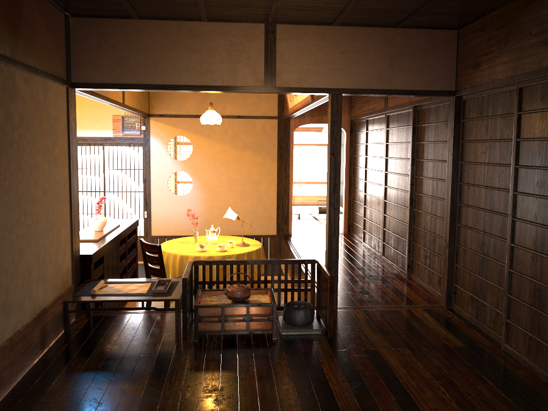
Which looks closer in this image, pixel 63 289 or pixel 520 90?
pixel 520 90

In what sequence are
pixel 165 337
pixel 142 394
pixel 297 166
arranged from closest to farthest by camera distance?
pixel 142 394
pixel 165 337
pixel 297 166

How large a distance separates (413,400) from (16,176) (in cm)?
285

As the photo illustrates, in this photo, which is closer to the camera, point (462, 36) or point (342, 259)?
point (462, 36)

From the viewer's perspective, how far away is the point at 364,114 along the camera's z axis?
7339mm

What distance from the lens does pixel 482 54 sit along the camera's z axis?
389 cm

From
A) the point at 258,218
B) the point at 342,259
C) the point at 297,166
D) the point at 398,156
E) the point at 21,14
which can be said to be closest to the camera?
the point at 21,14

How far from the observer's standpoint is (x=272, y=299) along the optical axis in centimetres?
379

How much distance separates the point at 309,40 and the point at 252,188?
4.23 metres

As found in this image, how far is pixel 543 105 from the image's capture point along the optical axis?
10.4ft

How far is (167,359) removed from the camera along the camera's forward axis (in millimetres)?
3387

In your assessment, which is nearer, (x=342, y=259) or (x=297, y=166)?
(x=342, y=259)

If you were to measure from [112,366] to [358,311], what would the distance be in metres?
2.23

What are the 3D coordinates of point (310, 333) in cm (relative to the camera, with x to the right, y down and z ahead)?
(30, 115, 388)

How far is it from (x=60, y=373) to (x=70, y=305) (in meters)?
0.68

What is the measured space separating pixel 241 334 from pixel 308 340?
0.53m

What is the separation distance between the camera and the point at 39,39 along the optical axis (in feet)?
11.2

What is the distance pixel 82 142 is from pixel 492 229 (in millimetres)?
6445

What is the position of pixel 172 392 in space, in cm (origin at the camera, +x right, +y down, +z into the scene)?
(-63, 124, 293)

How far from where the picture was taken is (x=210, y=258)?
5.52 m

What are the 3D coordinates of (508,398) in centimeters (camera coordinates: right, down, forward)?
(143, 126, 290)

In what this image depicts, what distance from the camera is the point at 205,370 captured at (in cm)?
322

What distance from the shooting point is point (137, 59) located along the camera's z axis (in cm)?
408
